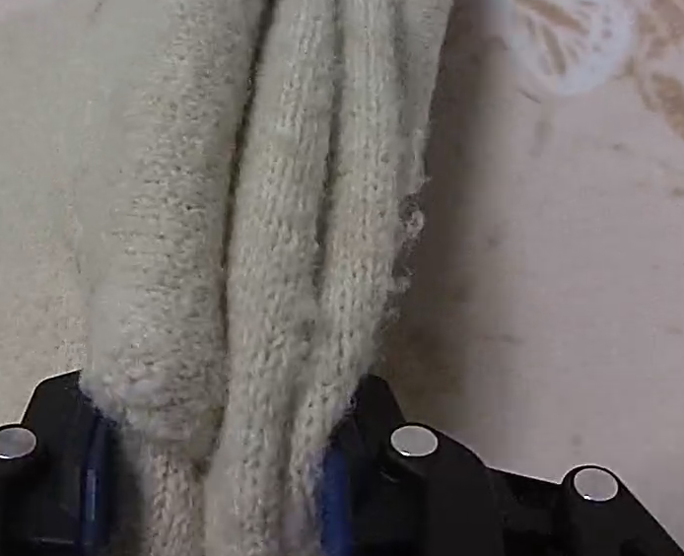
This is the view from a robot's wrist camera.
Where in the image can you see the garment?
210,126
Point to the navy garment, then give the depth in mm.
can't see any navy garment
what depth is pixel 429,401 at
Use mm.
178 mm
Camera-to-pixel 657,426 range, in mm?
148 mm
